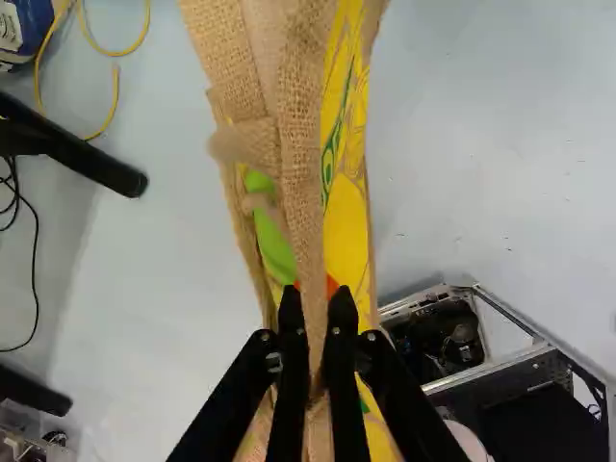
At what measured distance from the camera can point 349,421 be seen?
3.41 inches

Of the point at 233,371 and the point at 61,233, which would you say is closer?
the point at 233,371

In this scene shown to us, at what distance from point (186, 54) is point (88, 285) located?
0.696 metres

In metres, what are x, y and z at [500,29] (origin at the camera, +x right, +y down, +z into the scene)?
(0.429, -0.490, 0.515)

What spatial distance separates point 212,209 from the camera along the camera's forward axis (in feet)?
2.024

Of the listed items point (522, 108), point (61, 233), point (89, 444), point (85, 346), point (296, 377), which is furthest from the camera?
point (89, 444)

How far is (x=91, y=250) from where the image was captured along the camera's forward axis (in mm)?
645

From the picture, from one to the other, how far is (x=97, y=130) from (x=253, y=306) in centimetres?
60.9

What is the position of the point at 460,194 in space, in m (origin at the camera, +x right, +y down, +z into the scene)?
(0.383, -0.120, 0.612)

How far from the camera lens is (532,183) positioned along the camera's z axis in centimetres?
60.5

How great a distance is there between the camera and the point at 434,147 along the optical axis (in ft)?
1.908

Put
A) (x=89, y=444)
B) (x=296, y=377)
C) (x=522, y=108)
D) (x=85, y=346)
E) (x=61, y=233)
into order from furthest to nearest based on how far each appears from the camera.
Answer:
(x=89, y=444) → (x=85, y=346) → (x=61, y=233) → (x=522, y=108) → (x=296, y=377)

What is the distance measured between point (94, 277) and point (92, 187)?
0.875 feet

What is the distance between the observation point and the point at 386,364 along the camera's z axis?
0.358 feet

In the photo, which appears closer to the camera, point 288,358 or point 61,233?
point 288,358

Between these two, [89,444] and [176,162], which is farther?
[89,444]

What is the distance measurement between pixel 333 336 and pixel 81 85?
0.827 metres

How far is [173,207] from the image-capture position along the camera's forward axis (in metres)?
0.614

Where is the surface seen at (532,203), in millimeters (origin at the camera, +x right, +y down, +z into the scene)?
(589, -100, 619)

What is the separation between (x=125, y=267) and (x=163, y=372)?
38.0cm

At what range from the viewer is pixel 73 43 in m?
0.510

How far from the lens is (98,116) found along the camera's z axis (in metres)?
0.554

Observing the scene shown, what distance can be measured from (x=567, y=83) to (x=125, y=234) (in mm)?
1212
